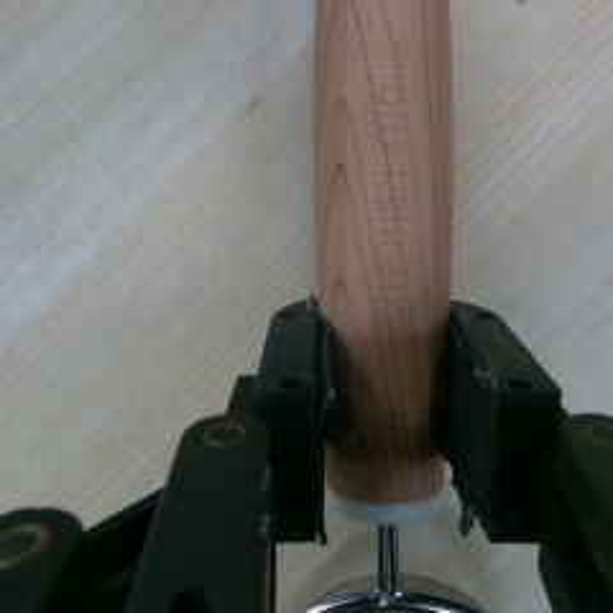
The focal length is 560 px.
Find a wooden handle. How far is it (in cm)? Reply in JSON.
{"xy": [384, 121], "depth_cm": 8.8}
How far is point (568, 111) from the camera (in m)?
0.12
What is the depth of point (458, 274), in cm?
12.9
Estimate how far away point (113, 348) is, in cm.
12.8
